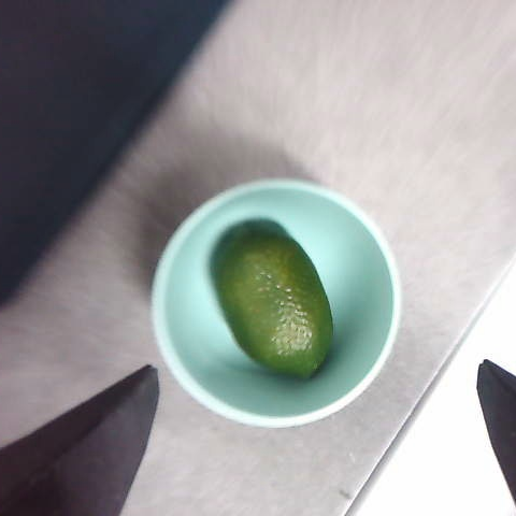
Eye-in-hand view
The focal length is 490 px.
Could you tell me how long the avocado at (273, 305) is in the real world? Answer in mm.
It measures roughly 88 millimetres.
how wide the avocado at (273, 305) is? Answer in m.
My estimate is 0.054 metres.
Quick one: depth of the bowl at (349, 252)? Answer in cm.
The bowl at (349, 252) sits about 26.7 centimetres away.
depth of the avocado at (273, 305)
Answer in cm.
Around 24.4 centimetres.
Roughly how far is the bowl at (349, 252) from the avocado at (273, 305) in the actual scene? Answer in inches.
~2.1 inches
